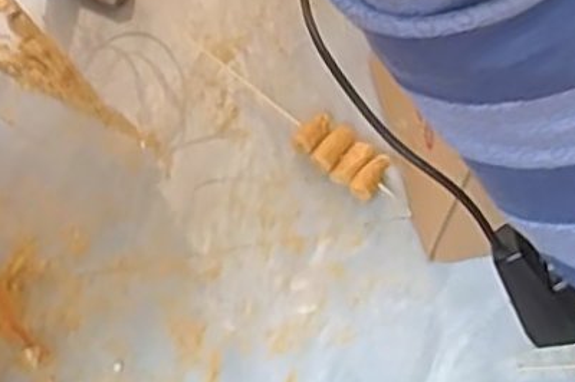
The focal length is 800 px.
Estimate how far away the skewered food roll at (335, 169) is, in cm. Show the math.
Edges: (198, 45), (392, 192)
Physical size ≈ 19.7 cm
Apparent size = √((392 − 198)² + (192 − 45)²) = 243 px
Depth = focal length × physical size ÷ apparent size = 800 × 19.7 ÷ 243 = 64.9 cm
